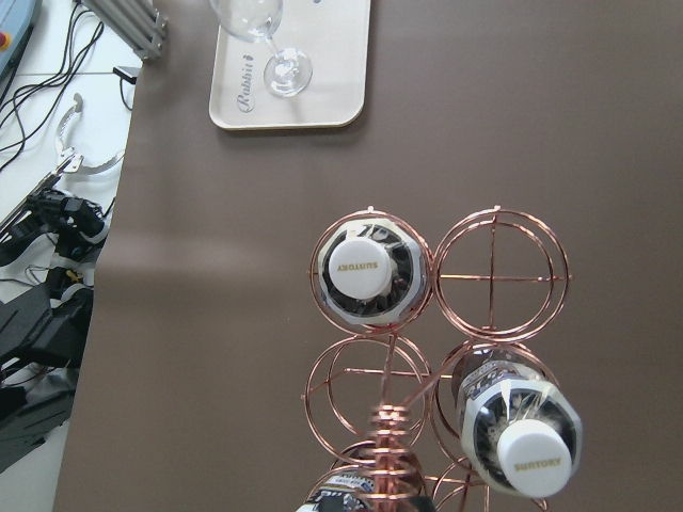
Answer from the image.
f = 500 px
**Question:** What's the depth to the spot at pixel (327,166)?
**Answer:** About 65.2 centimetres

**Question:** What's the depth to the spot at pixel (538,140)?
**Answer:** About 59.9 centimetres

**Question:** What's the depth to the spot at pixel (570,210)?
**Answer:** About 57.6 centimetres

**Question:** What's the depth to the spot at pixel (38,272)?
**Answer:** About 83.4 centimetres

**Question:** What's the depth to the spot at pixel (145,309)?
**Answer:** About 66.8 centimetres

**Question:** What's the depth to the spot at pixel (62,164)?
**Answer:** About 84.3 centimetres

